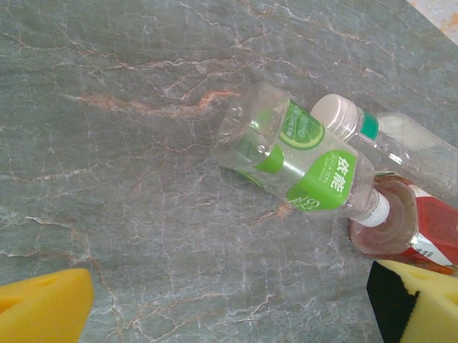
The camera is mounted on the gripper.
Q1. A person facing toward the camera: which side of the white-capped bottle at <400, 143> is the green-labelled bottle at <294, 161> on for them, left or right?
A1. right

Q2. If you reflected this image in a mirror held along its bottom edge, would the reflection show the red-labelled bottle at <400, 229> to the left or right of the green-labelled bottle at <294, 161>?
A2. right

